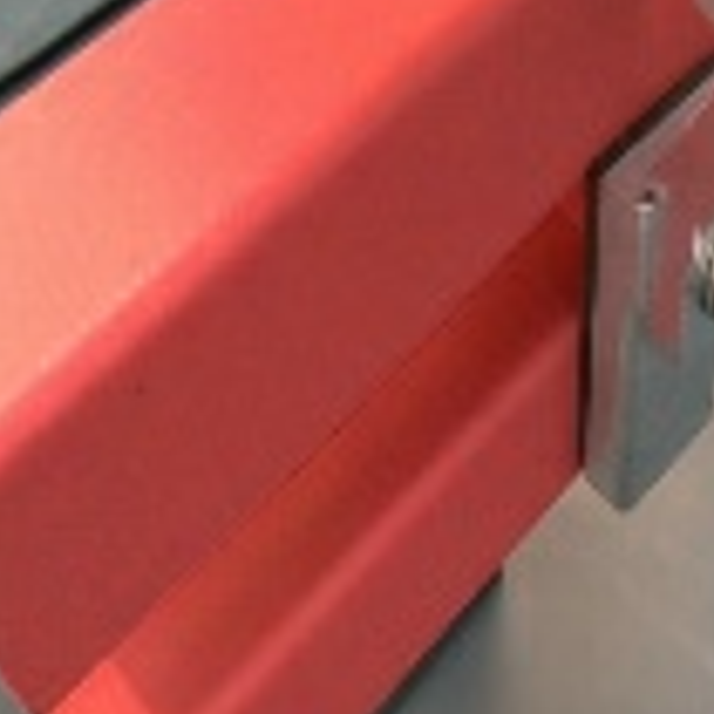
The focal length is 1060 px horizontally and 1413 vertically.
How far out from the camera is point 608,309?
0.417 feet

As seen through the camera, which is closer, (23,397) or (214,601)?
(23,397)

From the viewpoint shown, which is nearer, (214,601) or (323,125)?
(323,125)

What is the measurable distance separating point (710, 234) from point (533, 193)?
0.02 metres

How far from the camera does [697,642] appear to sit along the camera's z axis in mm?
301

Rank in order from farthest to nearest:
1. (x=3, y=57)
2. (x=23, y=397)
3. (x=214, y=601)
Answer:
(x=3, y=57)
(x=214, y=601)
(x=23, y=397)

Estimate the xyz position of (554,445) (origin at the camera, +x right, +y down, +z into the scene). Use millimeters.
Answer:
(26, 9, 140)

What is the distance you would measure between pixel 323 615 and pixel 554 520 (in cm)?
22.4

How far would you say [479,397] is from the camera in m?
0.13

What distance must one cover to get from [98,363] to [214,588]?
0.04 m

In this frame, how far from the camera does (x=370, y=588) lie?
124 mm

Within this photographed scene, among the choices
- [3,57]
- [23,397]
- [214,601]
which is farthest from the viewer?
[3,57]

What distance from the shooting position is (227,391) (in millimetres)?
96

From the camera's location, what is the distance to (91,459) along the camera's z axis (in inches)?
3.50

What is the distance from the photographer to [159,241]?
91mm

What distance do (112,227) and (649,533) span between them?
262 mm

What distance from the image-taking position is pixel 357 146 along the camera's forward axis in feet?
0.32

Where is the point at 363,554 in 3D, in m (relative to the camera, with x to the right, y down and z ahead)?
(0.001, 0.017, 0.122)

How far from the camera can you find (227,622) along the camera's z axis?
0.12 m

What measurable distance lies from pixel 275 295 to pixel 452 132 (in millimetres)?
21

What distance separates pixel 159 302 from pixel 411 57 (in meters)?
0.03

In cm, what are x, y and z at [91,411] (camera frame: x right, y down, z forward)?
(-2.1, 0.4, 8.7)
